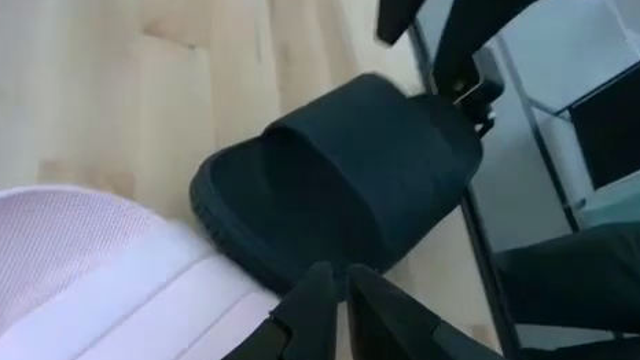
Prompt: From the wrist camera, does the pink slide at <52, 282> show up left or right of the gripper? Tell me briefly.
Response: I'm going with left.

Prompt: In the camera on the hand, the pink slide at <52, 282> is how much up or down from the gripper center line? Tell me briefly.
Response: 3.0 centimetres down relative to the gripper axis.

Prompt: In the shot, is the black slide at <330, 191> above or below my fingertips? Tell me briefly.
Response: The black slide at <330, 191> appears above the fingertips in the shot.

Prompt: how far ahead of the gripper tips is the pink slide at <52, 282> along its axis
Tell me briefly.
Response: The pink slide at <52, 282> is 5.0 centimetres ahead.

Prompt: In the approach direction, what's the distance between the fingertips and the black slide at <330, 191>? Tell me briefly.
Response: The black slide at <330, 191>: 9.8 centimetres.

